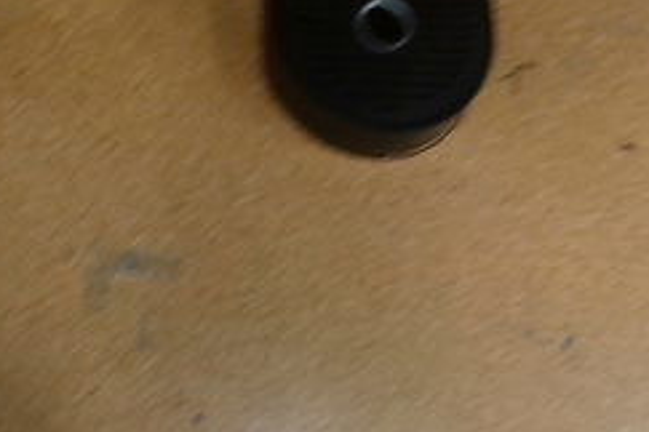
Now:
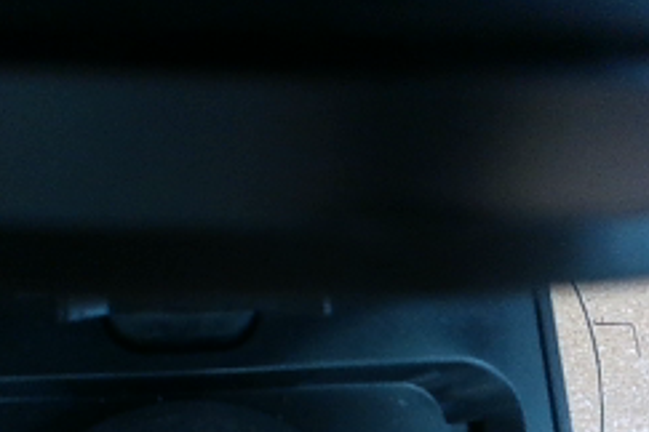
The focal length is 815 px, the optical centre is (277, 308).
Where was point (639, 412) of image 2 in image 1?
out of view
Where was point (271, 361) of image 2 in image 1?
out of view
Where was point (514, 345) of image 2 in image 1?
out of view
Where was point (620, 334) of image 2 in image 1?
out of view
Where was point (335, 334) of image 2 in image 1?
out of view
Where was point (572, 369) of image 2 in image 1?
out of view
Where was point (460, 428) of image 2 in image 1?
out of view
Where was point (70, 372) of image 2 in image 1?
out of view
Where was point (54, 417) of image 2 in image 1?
out of view
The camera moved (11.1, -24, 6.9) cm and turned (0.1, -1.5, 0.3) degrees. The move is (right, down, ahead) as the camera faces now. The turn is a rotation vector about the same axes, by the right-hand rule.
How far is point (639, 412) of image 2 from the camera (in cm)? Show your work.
Same point in image 1: out of view, so can't triangulate
Estimated depth ≈ 42.3 cm
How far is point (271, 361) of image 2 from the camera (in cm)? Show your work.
Same point in image 1: out of view, so can't triangulate
Estimated depth ≈ 12.1 cm
